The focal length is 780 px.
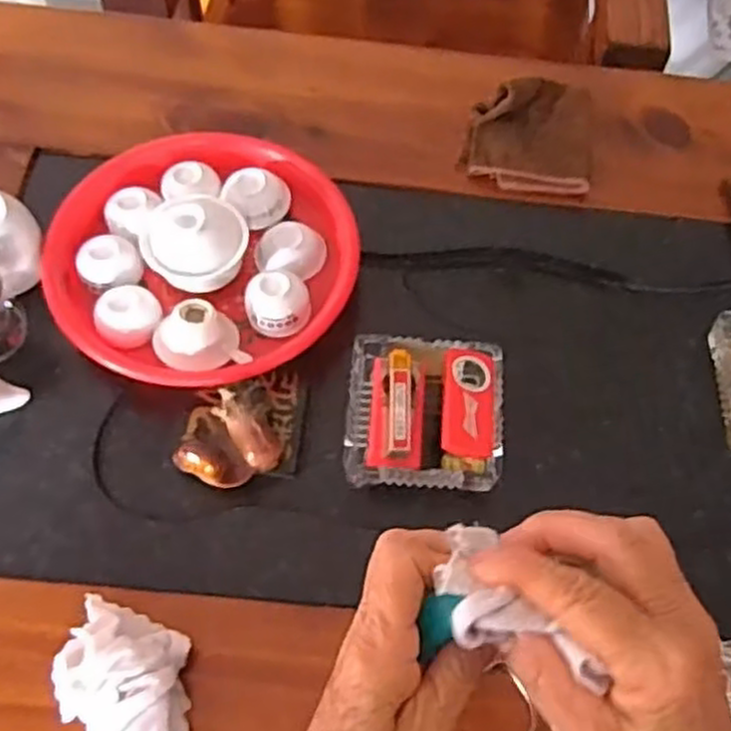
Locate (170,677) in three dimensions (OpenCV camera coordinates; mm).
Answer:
(-125, 202, 504)

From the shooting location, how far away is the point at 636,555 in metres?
0.278

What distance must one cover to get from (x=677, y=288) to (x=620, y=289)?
53mm

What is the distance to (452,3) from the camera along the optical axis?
1351 mm

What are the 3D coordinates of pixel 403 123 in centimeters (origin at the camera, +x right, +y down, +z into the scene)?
(4.0, -23.6, 78.5)

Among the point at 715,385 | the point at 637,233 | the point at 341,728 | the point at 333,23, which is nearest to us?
the point at 341,728

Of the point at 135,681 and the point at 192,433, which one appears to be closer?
the point at 135,681

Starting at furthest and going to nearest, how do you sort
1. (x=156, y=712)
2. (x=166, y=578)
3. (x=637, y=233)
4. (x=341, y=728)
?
1. (x=637, y=233)
2. (x=166, y=578)
3. (x=156, y=712)
4. (x=341, y=728)

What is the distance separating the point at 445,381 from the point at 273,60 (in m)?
0.420

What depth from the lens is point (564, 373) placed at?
26.14 inches

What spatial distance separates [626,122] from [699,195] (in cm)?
10.8

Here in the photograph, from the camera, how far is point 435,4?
1.365 m

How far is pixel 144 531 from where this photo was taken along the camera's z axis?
59.4 centimetres

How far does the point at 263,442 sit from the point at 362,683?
331 mm

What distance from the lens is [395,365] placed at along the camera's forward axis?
1.976 ft

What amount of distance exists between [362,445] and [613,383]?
226 millimetres

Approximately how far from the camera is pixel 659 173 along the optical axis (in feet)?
2.458

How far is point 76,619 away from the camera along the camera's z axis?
1.827 feet

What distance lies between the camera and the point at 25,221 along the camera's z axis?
2.209 feet

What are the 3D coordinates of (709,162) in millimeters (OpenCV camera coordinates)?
(340, -198, 758)

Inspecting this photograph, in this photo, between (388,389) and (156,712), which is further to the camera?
(388,389)

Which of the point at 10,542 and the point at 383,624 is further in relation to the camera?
the point at 10,542

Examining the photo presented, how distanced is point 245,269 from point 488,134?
268mm
